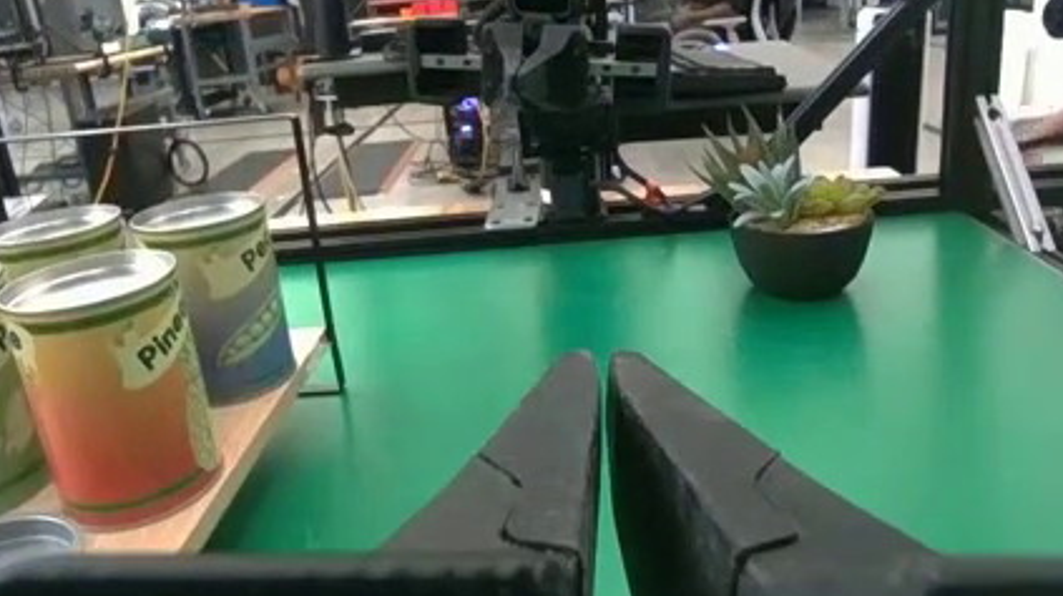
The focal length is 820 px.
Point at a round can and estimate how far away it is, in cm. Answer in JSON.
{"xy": [99, 325], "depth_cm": 30.8}
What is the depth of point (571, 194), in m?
0.773
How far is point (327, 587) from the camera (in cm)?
3.5
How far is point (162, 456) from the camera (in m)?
0.334
